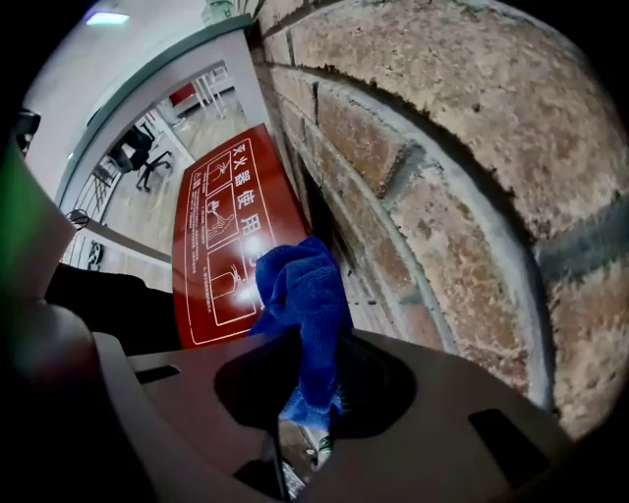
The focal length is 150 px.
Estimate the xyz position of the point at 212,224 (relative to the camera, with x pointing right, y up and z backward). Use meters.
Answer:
(-0.130, 0.036, -0.163)

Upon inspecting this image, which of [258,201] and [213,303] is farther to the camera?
[258,201]

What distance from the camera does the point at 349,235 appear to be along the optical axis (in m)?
0.197

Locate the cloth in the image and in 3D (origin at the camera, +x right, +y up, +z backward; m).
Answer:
(300, 295), at (-0.011, -0.028, -0.098)

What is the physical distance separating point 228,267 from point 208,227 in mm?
68

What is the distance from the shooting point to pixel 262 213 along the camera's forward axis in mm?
153

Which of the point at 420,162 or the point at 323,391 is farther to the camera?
the point at 323,391

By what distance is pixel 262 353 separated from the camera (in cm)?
6.2

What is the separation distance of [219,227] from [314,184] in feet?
0.608

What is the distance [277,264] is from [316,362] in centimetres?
7.7

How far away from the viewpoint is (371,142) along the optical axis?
7.8cm

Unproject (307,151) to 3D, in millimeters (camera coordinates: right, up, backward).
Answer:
(-16, 167, -217)

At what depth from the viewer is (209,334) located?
122 millimetres

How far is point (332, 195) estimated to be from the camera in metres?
0.194

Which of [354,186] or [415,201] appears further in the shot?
[354,186]

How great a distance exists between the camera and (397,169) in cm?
7.0

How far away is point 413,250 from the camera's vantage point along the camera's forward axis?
0.087m

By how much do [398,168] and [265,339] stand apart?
4.73 inches
